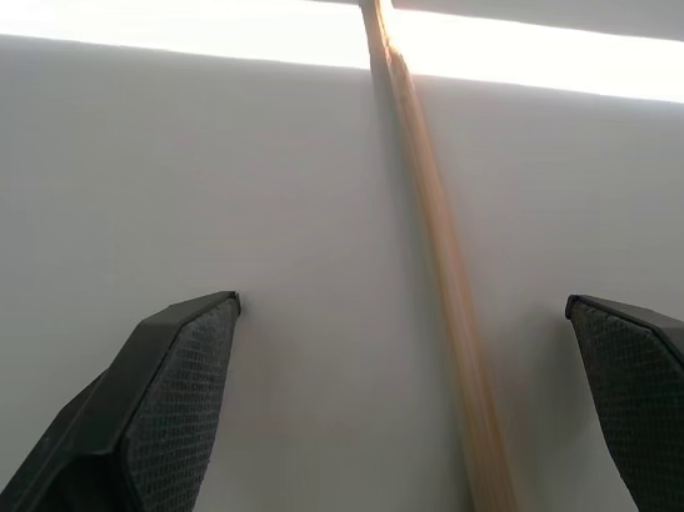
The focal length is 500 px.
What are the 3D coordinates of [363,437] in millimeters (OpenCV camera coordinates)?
(4, 35, 94)

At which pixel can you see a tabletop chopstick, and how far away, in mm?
(442, 271), 106 mm

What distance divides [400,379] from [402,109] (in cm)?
6.8

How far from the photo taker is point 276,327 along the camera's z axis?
103 millimetres

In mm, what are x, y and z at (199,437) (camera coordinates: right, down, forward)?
(-23, 29, 79)

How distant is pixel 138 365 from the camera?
0.067 metres

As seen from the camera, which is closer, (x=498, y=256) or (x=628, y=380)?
(x=628, y=380)

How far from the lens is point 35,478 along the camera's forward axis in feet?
0.182

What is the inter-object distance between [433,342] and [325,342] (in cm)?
2.2

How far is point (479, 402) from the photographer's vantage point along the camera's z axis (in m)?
0.095

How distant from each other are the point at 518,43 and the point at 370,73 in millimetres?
45

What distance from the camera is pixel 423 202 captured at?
0.114 metres

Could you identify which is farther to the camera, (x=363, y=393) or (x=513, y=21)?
(x=513, y=21)

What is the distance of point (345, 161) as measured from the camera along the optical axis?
0.395 feet

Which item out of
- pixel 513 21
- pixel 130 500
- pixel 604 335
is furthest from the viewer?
pixel 513 21

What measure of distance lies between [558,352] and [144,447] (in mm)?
76

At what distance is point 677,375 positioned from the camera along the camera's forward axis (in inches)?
2.54

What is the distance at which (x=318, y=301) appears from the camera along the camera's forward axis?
0.105 meters
